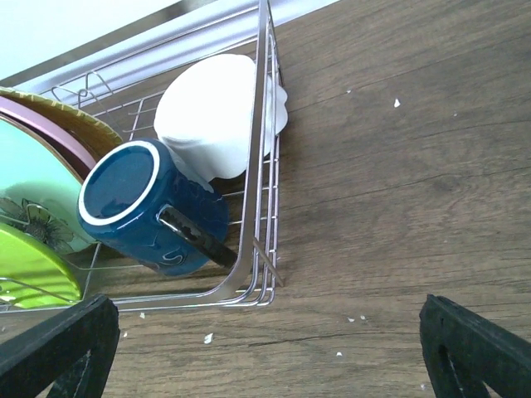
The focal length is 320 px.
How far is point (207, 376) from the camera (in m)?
0.254
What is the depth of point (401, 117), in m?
0.299
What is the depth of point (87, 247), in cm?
37.1
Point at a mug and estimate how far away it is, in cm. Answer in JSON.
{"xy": [144, 203], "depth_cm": 21.0}
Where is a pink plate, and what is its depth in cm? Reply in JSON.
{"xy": [65, 144], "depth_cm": 26.8}
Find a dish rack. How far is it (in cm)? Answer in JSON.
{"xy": [259, 186], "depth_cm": 20.2}
